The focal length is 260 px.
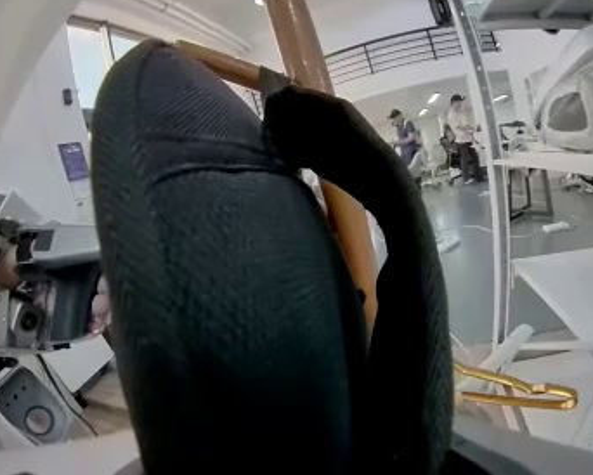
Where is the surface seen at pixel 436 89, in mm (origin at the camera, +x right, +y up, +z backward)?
(3151, 3611, -5423)

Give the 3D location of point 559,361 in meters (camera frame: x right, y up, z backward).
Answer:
(1.087, -0.467, -0.692)

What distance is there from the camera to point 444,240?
2098 millimetres

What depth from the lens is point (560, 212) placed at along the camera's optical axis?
1.912 m

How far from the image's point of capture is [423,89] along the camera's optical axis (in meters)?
5.483

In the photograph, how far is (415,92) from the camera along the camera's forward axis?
556.4cm

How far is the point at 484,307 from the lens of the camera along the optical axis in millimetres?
1091

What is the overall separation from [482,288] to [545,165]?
1.106 metres

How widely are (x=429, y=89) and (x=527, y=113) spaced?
2303 millimetres

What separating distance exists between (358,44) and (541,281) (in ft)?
22.049

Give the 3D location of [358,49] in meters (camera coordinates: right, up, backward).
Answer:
(1.311, 4.417, -5.501)

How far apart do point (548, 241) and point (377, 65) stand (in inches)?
222.94

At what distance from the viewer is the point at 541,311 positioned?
87.0 centimetres

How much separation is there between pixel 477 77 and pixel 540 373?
1.102m

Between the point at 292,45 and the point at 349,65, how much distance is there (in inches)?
268.79

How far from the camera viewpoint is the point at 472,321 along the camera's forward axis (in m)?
1.022

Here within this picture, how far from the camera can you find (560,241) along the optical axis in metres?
1.424

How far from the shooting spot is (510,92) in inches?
170.61
